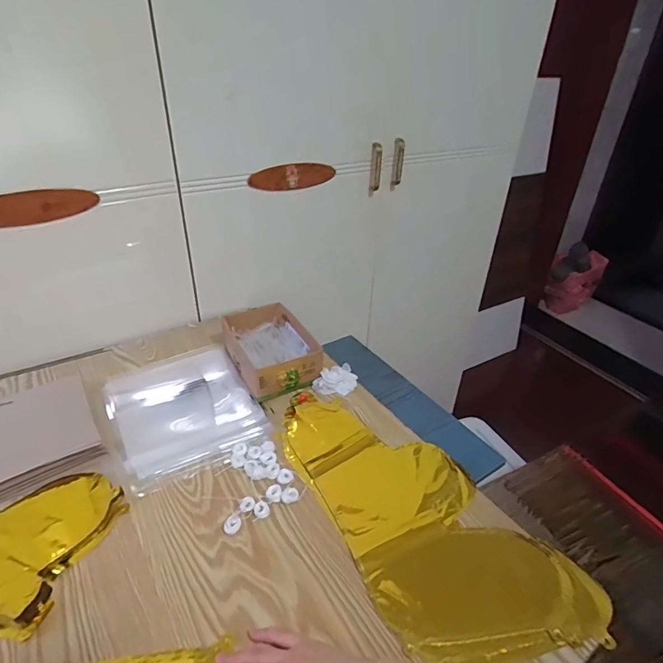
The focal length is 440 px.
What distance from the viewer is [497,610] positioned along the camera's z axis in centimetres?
50.9

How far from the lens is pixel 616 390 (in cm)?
245.3

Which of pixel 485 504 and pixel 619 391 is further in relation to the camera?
pixel 619 391

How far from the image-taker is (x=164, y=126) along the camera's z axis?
75.2 cm

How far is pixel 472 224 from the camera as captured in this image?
1.45 metres

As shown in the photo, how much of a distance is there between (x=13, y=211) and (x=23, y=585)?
0.53m

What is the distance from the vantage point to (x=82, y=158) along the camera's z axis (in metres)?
0.74

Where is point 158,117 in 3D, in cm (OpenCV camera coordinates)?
(-29.2, -36.0, 74.1)

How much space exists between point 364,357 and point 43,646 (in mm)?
626

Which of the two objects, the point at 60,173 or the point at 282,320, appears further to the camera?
the point at 282,320

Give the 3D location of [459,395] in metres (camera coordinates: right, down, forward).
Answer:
(0.554, 0.275, 1.907)

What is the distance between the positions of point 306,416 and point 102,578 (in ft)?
1.11

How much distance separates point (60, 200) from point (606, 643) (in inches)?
36.86

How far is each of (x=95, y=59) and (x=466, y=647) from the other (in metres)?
0.92

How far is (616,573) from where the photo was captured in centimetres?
82.5

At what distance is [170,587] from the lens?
1.604 feet

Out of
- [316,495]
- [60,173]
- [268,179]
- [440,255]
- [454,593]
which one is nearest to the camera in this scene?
[454,593]

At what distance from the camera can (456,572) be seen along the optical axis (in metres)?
0.54

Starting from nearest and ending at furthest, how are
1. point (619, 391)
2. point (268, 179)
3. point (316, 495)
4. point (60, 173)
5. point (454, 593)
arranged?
point (454, 593) → point (316, 495) → point (60, 173) → point (268, 179) → point (619, 391)

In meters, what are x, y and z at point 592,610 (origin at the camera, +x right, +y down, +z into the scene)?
(0.296, 0.317, 0.500)

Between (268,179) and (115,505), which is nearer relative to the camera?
(115,505)

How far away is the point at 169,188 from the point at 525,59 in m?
1.05

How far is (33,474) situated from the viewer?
59.9cm
